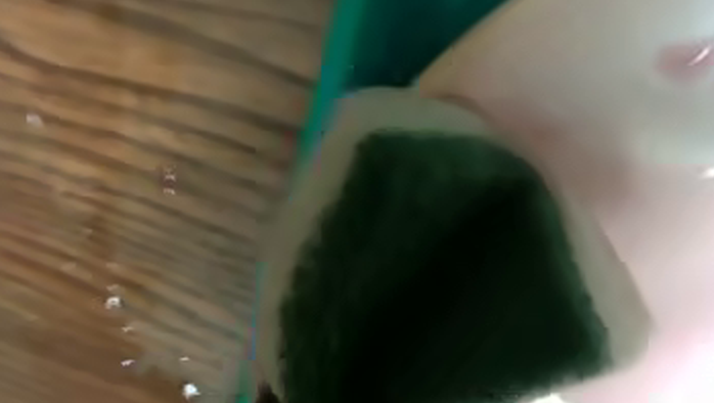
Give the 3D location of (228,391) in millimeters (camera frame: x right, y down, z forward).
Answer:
(-27, 39, 137)

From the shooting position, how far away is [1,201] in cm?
13.3

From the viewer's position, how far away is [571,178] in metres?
0.11

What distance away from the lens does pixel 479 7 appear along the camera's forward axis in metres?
0.10

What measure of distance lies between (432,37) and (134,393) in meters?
0.10

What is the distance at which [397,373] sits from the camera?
0.286ft

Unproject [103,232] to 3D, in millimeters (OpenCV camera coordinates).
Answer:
(-51, 6, 131)

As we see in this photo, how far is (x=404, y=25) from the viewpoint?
104mm

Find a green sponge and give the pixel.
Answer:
[434, 285]

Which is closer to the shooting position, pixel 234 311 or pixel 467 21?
pixel 467 21

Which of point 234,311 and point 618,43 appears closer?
point 618,43

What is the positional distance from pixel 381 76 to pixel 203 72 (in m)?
0.03

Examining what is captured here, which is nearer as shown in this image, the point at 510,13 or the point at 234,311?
the point at 510,13

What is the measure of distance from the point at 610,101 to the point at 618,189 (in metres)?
0.01

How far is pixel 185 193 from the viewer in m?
0.12

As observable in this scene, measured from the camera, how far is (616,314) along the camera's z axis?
0.11m

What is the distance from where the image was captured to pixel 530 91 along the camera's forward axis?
0.336ft

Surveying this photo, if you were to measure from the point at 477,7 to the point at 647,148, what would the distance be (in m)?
0.03
